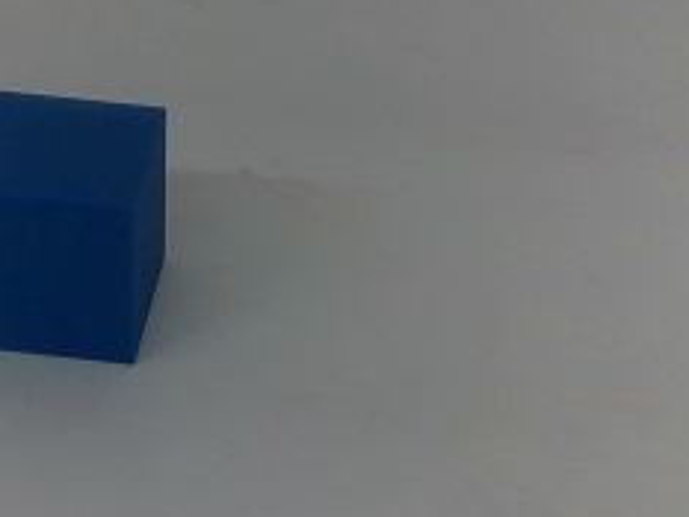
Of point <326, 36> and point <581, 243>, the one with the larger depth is point <326, 36>.
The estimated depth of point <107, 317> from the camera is 35.4 cm.
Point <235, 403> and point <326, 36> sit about 22.5 cm from each other.
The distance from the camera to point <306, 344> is 38.0 cm.
